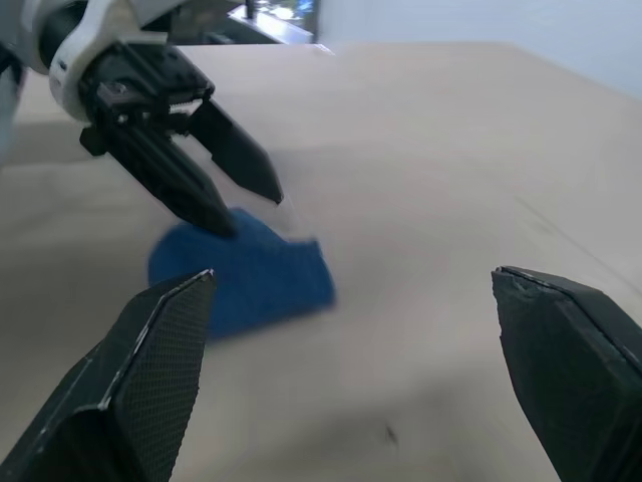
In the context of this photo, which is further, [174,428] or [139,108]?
[139,108]

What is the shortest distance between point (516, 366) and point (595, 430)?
0.081ft

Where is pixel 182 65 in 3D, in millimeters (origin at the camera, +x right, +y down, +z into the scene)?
(-73, -96, 216)

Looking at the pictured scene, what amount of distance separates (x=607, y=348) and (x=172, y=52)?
0.230m

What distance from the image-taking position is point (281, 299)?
0.683 feet

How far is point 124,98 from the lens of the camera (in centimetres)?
18.3

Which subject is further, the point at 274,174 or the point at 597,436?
the point at 274,174

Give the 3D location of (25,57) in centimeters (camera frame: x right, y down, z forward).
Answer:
(-15.3, -9.6, 20.6)

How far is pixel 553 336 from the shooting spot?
0.239ft

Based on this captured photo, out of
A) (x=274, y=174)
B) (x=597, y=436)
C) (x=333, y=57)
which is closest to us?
(x=597, y=436)

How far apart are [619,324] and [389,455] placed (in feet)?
0.370

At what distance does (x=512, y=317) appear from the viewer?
0.293 feet

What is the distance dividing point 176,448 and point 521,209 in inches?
12.04

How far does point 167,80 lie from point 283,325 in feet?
0.450

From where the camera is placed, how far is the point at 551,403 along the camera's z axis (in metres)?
0.074

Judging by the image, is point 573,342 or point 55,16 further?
point 55,16

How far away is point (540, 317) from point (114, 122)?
18.7 cm

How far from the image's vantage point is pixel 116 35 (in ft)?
0.623

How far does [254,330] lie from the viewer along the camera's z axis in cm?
19.4

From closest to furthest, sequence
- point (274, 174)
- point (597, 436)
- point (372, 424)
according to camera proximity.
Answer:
point (597, 436), point (372, 424), point (274, 174)

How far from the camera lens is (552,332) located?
0.073m

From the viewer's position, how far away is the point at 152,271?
21.2 cm

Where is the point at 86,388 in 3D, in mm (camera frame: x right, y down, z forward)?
(-34, 22, 58)
